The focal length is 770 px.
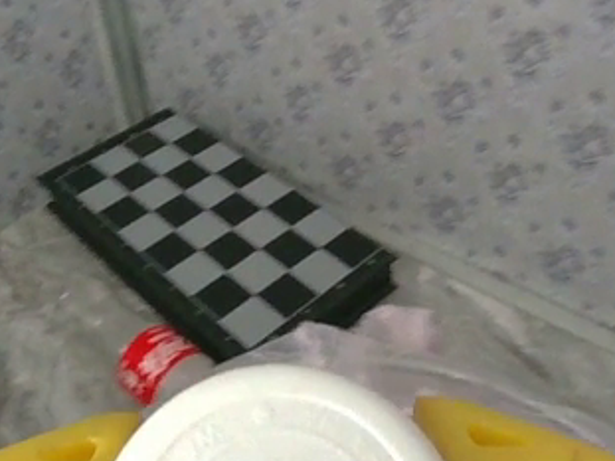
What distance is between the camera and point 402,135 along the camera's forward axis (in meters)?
0.728

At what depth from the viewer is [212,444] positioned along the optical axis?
0.224 feet

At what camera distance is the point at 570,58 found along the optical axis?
0.573m

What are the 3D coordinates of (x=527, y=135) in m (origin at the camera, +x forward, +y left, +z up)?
(0.639, -0.180, 0.079)

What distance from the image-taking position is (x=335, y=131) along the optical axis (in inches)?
30.80

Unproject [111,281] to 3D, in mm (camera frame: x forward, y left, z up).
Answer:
(756, 192, -50)

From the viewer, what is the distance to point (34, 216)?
0.834 metres

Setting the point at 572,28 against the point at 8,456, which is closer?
the point at 8,456

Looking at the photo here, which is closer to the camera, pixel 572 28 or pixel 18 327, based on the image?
pixel 572 28

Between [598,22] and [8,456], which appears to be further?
[598,22]

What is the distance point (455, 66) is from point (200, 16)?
0.306 meters

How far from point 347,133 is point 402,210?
0.096m

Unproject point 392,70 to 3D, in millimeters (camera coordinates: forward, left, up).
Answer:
(687, -76, 144)

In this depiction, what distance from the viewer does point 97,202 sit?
0.782 meters

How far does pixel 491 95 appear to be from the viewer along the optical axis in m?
0.639

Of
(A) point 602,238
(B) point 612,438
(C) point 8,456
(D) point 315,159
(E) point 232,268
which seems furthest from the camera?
(D) point 315,159

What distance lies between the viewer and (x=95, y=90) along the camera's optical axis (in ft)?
3.015

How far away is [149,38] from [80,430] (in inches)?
33.82

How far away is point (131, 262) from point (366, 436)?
67.4cm

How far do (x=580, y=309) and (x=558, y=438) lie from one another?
66.5 cm

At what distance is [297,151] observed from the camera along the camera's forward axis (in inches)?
33.01

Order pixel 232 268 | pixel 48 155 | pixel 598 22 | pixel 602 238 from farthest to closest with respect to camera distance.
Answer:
pixel 48 155 → pixel 232 268 → pixel 602 238 → pixel 598 22

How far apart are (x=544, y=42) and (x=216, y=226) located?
34.3 centimetres
